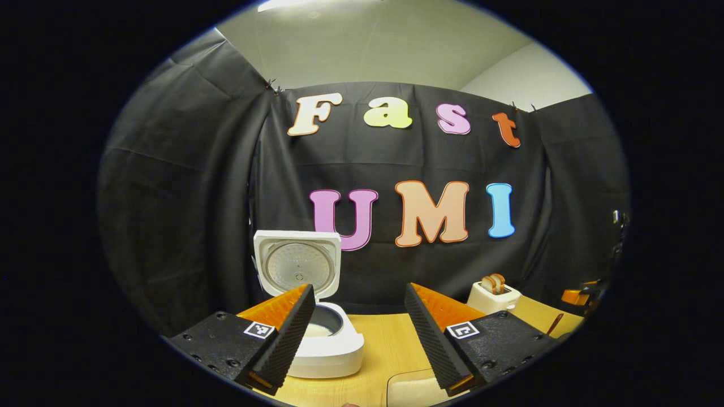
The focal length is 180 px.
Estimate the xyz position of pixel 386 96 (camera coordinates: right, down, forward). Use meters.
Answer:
(0.127, -0.702, 0.841)

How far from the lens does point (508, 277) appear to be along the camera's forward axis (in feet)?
2.304

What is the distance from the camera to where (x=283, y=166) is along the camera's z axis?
31.71 inches

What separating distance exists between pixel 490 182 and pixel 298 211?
98.4 cm

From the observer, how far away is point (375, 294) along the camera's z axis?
0.761m

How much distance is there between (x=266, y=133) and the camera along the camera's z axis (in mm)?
804

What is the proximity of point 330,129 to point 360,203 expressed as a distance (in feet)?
1.497

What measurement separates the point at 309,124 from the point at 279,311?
965mm

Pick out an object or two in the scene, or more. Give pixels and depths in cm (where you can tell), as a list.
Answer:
- white rice cooker (327, 354)
- toaster (494, 294): 51.9 cm
- pale rounded container (416, 389)

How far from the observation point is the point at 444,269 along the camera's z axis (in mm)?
752

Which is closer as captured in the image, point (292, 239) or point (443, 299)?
point (443, 299)

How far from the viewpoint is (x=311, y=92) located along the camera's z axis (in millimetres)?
877

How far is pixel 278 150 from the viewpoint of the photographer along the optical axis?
0.812 meters

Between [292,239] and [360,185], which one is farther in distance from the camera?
[360,185]

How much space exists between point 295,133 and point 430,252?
0.951 m

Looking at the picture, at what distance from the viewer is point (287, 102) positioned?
864 mm

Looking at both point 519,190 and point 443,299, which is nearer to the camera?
point 443,299

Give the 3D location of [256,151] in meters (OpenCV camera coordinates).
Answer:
(-0.554, -0.320, 0.775)
